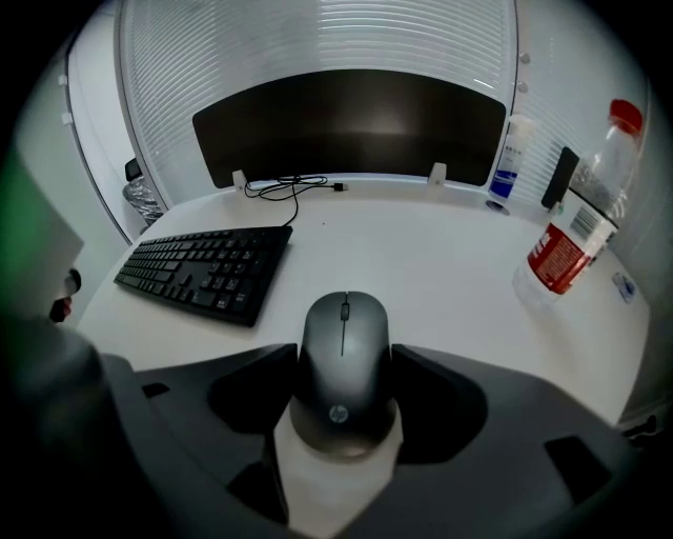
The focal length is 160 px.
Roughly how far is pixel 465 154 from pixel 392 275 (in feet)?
1.326

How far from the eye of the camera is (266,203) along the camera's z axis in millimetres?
304

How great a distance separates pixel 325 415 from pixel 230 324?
4.62 inches

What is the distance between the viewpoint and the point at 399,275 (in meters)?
0.160

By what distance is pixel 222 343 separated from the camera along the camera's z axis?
0.116 m

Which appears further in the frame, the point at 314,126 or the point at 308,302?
the point at 314,126

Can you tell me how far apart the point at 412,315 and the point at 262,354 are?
0.119 m

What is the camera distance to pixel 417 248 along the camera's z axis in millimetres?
186

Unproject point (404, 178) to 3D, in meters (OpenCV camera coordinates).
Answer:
(0.163, -0.232, 0.359)

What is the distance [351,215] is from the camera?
24.6 centimetres

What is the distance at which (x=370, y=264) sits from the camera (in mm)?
172

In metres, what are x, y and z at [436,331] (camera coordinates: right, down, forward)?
(0.082, 0.053, 0.117)

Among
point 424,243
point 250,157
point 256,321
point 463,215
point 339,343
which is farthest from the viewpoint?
point 250,157

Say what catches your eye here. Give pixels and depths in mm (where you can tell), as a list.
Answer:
- dark grey mouse [344,354]: 89 mm
- red cap [626,116]
- black keyboard [206,268]: 155 mm

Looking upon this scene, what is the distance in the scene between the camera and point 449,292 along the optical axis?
142 mm

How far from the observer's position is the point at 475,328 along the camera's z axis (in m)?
0.113

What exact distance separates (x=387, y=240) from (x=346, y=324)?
5.32 inches

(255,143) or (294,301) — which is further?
(255,143)
